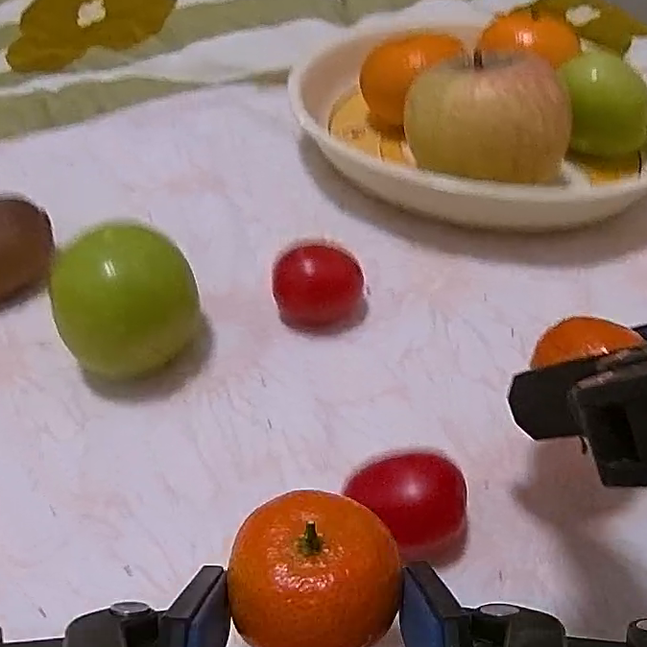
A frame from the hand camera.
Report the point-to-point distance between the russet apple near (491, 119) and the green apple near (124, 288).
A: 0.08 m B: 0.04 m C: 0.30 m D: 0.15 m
D
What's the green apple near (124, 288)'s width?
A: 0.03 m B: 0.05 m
B
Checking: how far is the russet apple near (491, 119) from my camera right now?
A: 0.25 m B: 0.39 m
A
